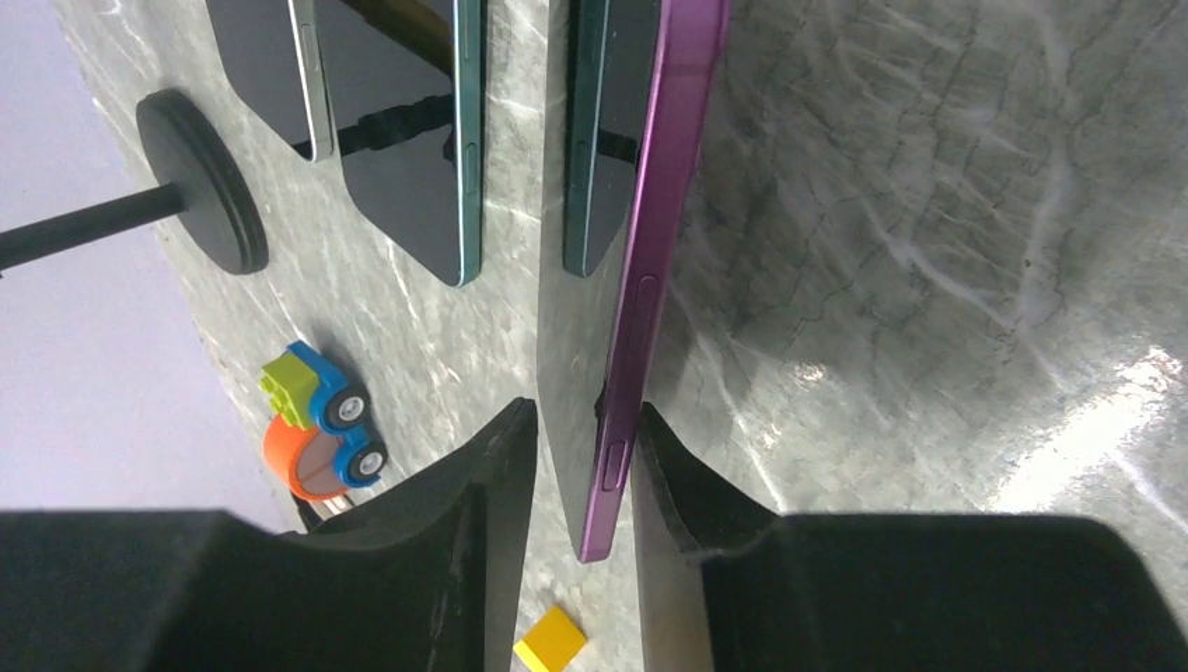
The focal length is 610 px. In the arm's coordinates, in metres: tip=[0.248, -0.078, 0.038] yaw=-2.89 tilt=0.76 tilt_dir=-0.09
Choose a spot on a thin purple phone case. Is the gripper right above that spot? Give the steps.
Thin purple phone case: pixel (691, 49)
Where the gripper would land: (659, 350)
Gap right in the picture ~ 0.027 m
Gap up in the picture ~ 0.086 m
Picture right, in the arm's axes = (cos(yaw), sin(yaw)) = (cos(-2.89), sin(-2.89)) = (-0.969, -0.249)
Picture up, in the arm's axes = (-sin(yaw), cos(yaw)) = (0.249, -0.969)
Move = gap right * picture right + gap up * picture up = 0.027 * (-0.969, -0.249) + 0.086 * (0.249, -0.969) = (-0.005, -0.090) m
Target = tip + move = (0.248, -0.078) + (-0.005, -0.090) = (0.243, -0.168) m
Length of the move = sqrt((-0.005)**2 + (-0.090)**2) = 0.090 m
Lined up (within 0.02 m)? 0.090 >= 0.02, so no
